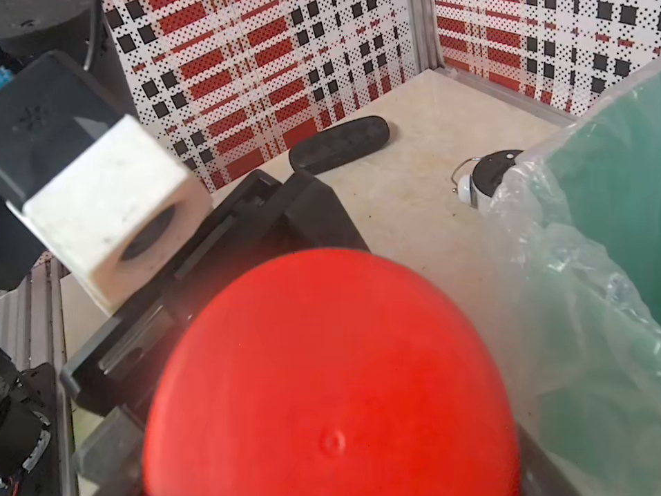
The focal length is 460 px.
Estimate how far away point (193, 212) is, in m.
0.124
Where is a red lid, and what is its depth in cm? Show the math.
Location: (332, 453)
Edges: (146, 436), (514, 436)
Size in pixels = 514 − 146 = 368 px
Physical size ≈ 6.1 cm
Distance = focal length × physical size ÷ size in pixels = 460 × 6.1 ÷ 368 = 7.6 cm
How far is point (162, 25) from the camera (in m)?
0.678
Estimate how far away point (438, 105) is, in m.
0.781
